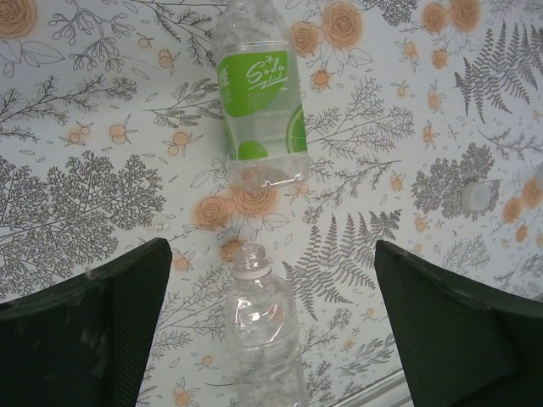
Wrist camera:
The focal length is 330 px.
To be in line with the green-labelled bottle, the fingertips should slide nine millimetres to the left.
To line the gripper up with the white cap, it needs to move two hundred twenty-seven millimetres to the right.
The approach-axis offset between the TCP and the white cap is one hundred sixty-three millimetres.
